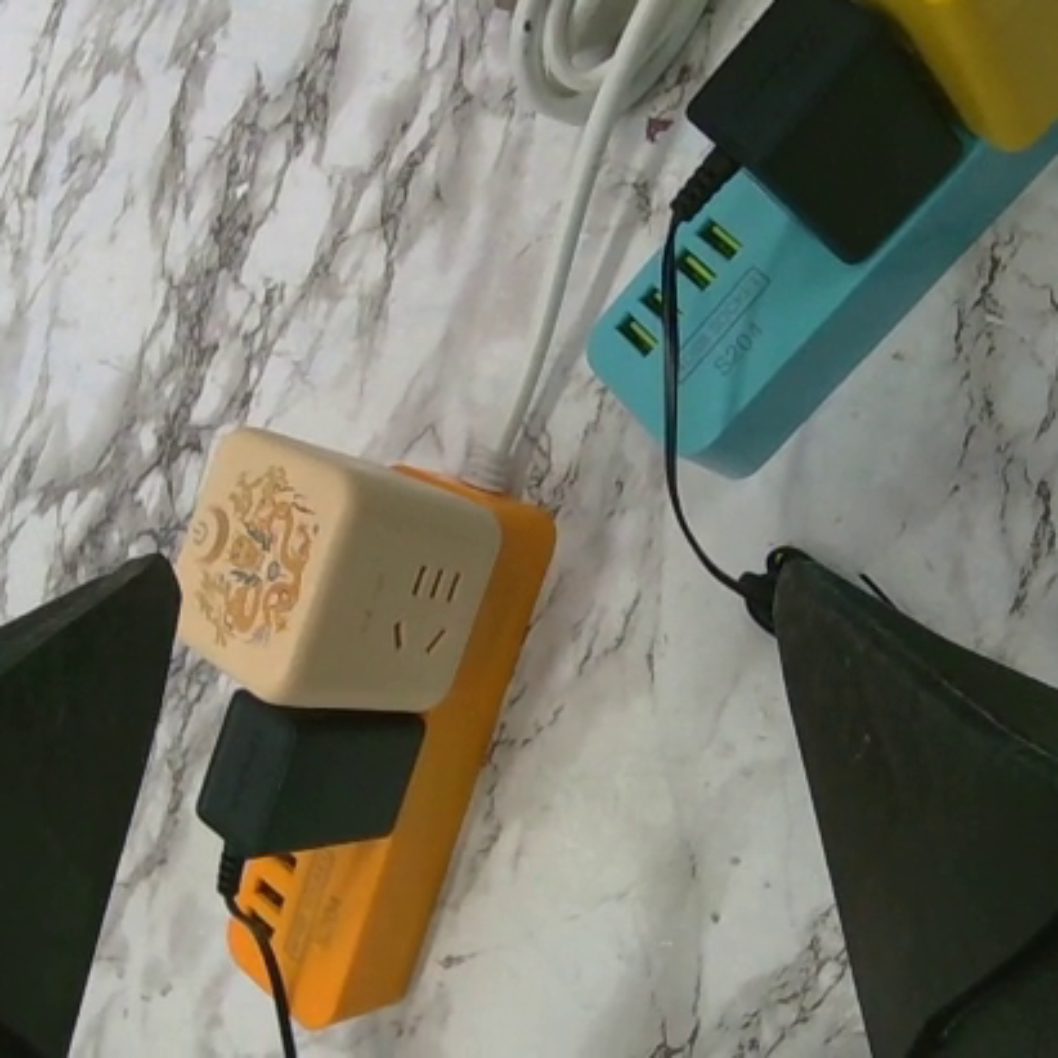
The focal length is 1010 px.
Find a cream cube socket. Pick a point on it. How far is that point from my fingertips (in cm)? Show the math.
Where the fingertips would meet: pixel (475, 580), depth ≈ 14.9 cm
Cream cube socket: pixel (333, 570), depth ≈ 22.6 cm
Ahead = object depth − fingertip depth = 22.6 − 14.9 = 7.7 cm
Right of the fingertips ≈ -3.5 cm
Down from the fingertips ≈ 0.7 cm
Straight-line distance = √(ahead² + right² + down²) = √(7.7² + (-3.5)² + 0.7²) = 8.5 cm
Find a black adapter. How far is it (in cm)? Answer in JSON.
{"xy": [825, 106], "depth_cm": 18.9}
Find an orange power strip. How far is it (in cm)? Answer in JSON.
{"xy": [348, 909], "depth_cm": 28.0}
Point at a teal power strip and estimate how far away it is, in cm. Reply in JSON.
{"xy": [778, 317], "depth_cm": 23.7}
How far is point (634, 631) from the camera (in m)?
0.279
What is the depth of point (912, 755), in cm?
9.7
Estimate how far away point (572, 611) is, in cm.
29.1
